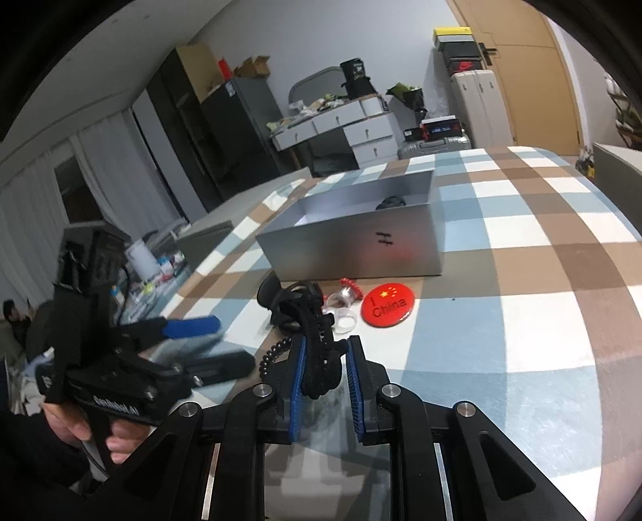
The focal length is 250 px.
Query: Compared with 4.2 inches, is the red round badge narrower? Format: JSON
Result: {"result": true}
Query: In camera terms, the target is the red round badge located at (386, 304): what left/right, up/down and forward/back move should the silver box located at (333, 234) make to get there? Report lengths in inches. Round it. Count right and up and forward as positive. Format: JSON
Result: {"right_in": 2, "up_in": -2, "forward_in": -1}
